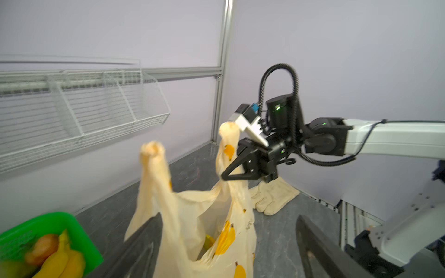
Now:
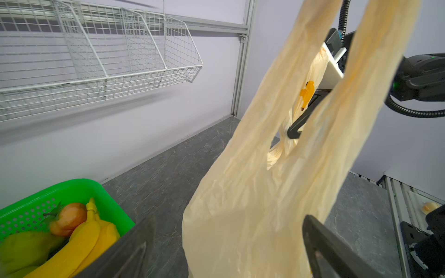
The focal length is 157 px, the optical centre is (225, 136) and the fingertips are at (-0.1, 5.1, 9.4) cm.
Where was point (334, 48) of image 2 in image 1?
[250, 117]
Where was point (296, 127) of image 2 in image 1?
[227, 172]
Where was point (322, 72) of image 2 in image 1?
[237, 137]
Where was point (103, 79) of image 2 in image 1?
[79, 137]
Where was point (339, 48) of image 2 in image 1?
[254, 117]
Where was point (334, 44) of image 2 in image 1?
[250, 115]
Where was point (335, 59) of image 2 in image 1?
[252, 124]
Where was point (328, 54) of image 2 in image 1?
[242, 124]
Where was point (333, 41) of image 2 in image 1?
[248, 112]
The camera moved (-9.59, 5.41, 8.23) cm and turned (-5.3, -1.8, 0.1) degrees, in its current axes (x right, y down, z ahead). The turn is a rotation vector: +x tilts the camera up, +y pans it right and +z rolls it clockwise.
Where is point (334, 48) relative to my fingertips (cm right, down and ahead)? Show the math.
Match in image 1: (250, 117)
Lens distortion: small
Without the rotation = (250, 117) rotated by (5.3, 1.8, -0.1) degrees = (255, 102)
Shift in x = 255 - 334 = -79 px
Pixels from centre = 255 - 225 = 30 px
Depth = (focal length * move right - pixels from centre * move ahead) / shift = (157 * (-9.59) - 30 * 8.23) / (-79) = (-1505.63 - 246.9) / (-79) = -1752.53 / (-79) = 22.2 cm
Right of the camera ~ 15.5 cm
Down from the camera ~ -11.7 cm
Offset = (right, down, depth) - fingertips = (15.5, -11.7, 22.2) - (-0.1, 5.1, 9.4) = (15.6, -16.8, 12.8) cm
Between the fingers? no
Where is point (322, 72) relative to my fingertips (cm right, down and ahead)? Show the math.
Match in image 1: (237, 137)
Lens distortion: small
Without the rotation = (237, 137) rotated by (5.3, 1.8, -0.1) degrees = (242, 122)
Shift in x = 242 - 322 = -80 px
Pixels from centre = 242 - 225 = 17 px
Depth = (focal length * move right - pixels from centre * move ahead) / shift = (157 * (-9.59) - 17 * 8.23) / (-80) = (-1505.63 - 139.91) / (-80) = -1645.54 / (-80) = 20.6 cm
Right of the camera ~ 12.9 cm
Down from the camera ~ -7.9 cm
Offset = (right, down, depth) - fingertips = (12.9, -7.9, 20.6) - (-0.1, 5.1, 9.4) = (13.0, -13.0, 11.2) cm
Between the fingers? no
